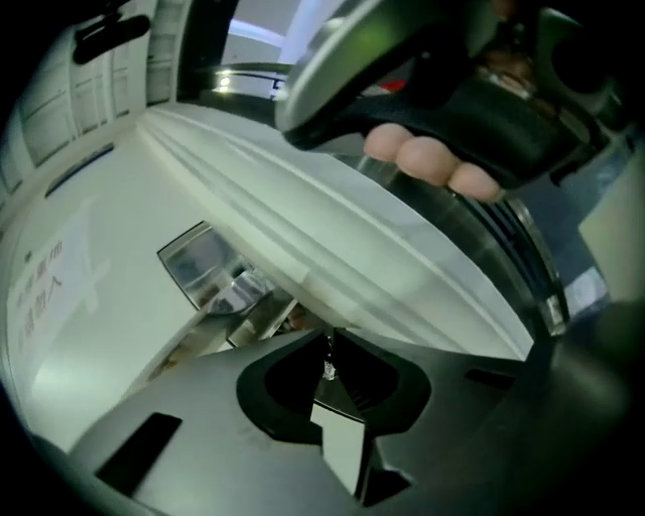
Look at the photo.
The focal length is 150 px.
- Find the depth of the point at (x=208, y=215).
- 16.3 centimetres
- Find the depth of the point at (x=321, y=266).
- 14.3 centimetres
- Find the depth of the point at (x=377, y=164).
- 32.3 centimetres
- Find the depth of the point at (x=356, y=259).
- 15.5 centimetres
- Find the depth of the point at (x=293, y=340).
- 8.3 centimetres
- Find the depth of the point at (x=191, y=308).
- 10.7 centimetres
